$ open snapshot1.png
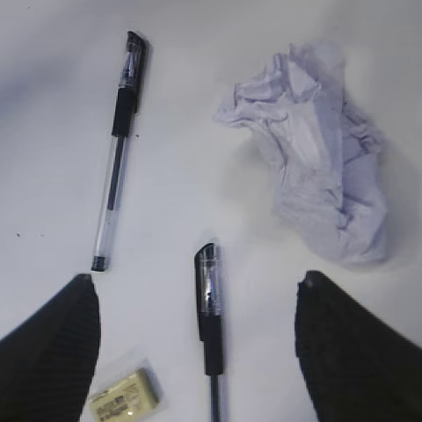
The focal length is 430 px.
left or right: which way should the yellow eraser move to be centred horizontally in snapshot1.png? right
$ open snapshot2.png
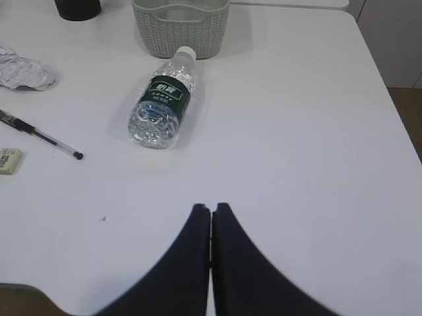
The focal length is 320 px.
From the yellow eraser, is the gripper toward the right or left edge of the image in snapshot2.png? right
